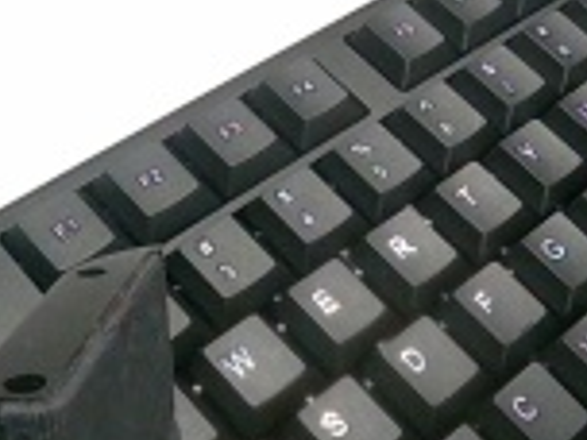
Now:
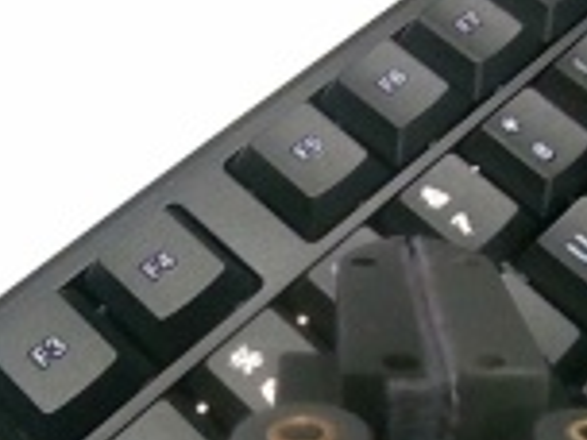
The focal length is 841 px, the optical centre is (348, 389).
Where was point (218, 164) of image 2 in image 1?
[339, 37]
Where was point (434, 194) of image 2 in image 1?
[489, 67]
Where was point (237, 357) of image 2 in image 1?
[355, 147]
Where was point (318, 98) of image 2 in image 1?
[412, 2]
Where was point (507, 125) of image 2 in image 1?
[541, 31]
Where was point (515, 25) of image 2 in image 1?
out of view
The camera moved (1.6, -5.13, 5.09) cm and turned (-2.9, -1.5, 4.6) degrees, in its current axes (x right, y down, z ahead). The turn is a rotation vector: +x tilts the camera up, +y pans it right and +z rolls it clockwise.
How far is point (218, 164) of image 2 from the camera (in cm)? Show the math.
In image 1: (339, 37)
Lens distortion: small
Without the rotation = (339, 37) rotated by (2.9, 1.5, -4.6) degrees = (330, -13)
Shift in y = -13 - 164 = -177 px
Pixels from centre = -13 - 389 = -402 px
Depth = (focal length × move down - pixels from centre × move ahead) / shift = (841 × (-5.13) - (-402) × 5.09) / (-177) = (-4314.33 - (-2046.18)) / (-177) = -2268.15 / (-177) = 12.8 cm
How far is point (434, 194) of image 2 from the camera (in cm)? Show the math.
In image 1: (489, 67)
Lens distortion: small
Without the rotation = (489, 67) rotated by (2.9, 1.5, -4.6) degrees = (486, 4)
Shift in y = 4 - 194 = -190 px
Pixels from centre = 4 - 389 = -385 px
Depth = (focal length × move down - pixels from centre × move ahead) / shift = (841 × (-5.13) - (-385) × 5.09) / (-190) = (-4314.33 - (-1959.65)) / (-190) = -2354.68 / (-190) = 12.4 cm
